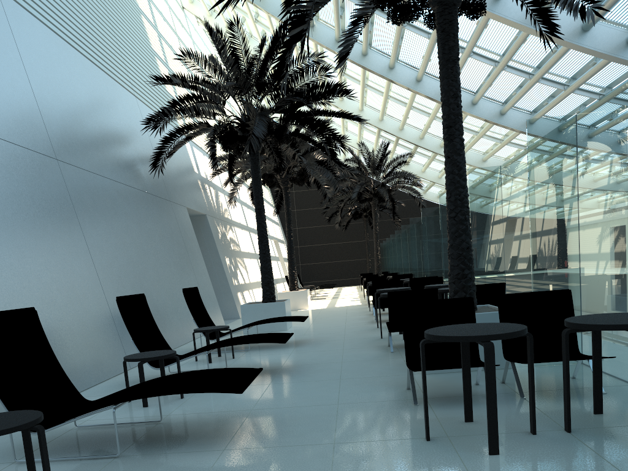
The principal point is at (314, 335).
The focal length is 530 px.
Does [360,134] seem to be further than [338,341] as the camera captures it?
Yes

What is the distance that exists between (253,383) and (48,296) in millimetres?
2799

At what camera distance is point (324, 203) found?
24513mm

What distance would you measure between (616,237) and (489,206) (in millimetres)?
3716

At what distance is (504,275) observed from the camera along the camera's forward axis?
8.59m

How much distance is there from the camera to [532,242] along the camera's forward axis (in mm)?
5763

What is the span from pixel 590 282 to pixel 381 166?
69.0 ft

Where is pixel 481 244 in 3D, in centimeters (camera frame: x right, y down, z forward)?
(267, -145, 855)

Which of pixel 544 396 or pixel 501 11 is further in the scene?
pixel 501 11

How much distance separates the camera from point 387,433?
4.04 meters

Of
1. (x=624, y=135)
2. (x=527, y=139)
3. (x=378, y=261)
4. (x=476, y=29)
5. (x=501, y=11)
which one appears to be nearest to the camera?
(x=624, y=135)

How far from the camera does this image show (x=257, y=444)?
403cm

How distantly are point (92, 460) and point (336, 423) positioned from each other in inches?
74.8

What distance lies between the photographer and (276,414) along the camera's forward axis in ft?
15.9

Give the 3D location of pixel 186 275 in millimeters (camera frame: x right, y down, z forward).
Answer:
(-2952, -1384, 12343)

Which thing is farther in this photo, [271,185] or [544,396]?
[271,185]

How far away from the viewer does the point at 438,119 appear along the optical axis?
66.2 feet

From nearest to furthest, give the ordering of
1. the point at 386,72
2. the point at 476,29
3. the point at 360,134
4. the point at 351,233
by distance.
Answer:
1. the point at 476,29
2. the point at 386,72
3. the point at 360,134
4. the point at 351,233

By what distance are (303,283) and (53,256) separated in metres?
30.1

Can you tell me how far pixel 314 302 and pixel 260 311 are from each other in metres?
9.63

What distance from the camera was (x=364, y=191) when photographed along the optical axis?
2690 centimetres

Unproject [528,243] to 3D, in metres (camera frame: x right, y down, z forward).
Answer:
(2.95, -1.26, 7.36)

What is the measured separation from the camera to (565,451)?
3.38m
